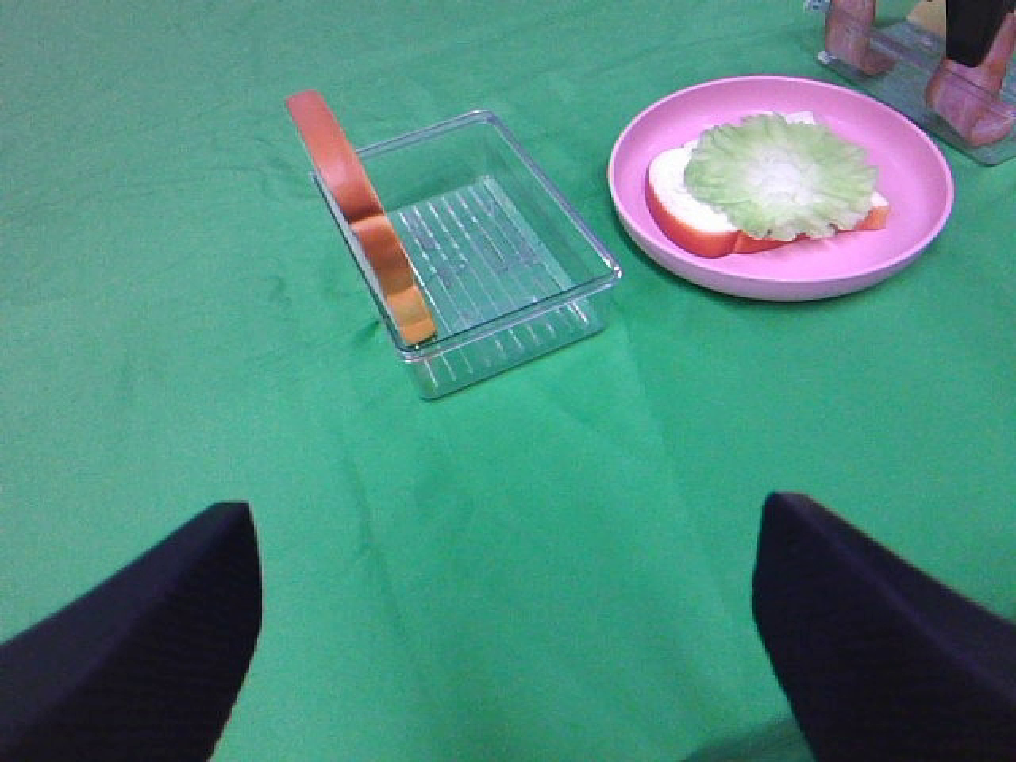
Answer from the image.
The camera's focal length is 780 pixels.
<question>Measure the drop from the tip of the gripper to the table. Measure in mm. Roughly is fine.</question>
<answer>Approximately 244 mm.</answer>
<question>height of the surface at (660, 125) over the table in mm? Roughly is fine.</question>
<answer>Approximately 21 mm.</answer>
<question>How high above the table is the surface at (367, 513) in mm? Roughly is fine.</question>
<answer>Approximately 0 mm.</answer>
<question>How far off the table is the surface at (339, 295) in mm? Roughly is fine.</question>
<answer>Approximately 0 mm.</answer>
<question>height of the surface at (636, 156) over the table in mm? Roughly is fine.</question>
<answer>Approximately 17 mm.</answer>
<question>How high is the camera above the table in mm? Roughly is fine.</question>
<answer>Approximately 356 mm.</answer>
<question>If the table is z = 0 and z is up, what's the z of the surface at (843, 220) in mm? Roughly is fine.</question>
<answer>Approximately 21 mm.</answer>
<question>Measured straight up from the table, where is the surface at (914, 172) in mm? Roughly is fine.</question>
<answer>Approximately 18 mm.</answer>
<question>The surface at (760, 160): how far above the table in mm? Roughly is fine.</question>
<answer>Approximately 29 mm.</answer>
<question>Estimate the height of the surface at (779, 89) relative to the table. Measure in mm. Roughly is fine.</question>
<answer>Approximately 28 mm.</answer>
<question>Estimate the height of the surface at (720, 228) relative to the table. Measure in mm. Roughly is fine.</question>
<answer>Approximately 24 mm.</answer>
